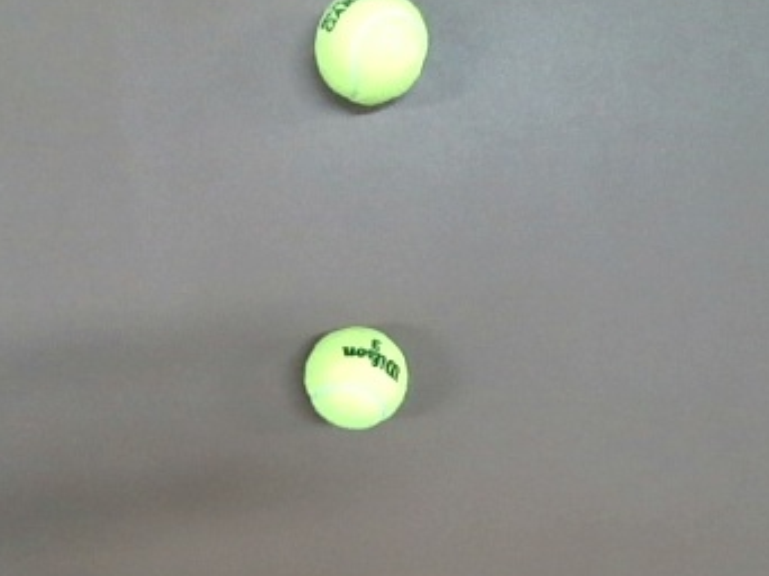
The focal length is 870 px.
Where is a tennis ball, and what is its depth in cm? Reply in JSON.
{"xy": [372, 41], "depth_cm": 50.5}
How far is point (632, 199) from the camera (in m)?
0.586
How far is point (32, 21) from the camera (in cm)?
56.3
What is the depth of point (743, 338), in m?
0.607
